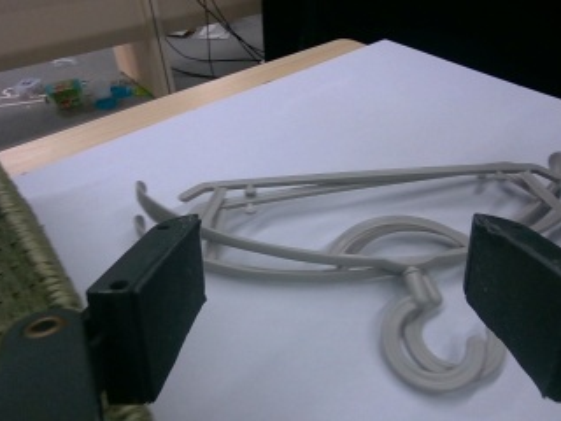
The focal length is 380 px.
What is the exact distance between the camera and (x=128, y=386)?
0.238 ft

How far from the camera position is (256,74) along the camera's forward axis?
2.038 ft

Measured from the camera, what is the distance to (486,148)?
0.427m

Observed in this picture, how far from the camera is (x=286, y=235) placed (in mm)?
331

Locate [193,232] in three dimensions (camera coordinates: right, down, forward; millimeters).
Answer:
(-21, 5, 93)

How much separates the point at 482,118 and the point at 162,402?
0.473 m

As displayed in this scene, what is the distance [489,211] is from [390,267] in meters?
0.140

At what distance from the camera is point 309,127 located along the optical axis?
0.463m

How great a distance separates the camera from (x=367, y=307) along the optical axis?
0.907 feet

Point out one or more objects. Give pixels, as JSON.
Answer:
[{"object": "hangers", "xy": [353, 255]}]

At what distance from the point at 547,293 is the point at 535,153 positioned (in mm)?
430

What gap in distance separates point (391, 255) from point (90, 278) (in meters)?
0.239

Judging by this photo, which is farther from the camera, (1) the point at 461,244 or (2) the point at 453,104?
(2) the point at 453,104

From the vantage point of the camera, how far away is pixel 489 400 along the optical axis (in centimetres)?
22.6

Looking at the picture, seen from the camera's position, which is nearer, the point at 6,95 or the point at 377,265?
the point at 377,265

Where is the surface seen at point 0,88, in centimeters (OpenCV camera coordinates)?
(-144.4, -63.3, 206.0)

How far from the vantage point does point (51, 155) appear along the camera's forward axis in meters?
0.461

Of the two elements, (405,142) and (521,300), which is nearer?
(521,300)
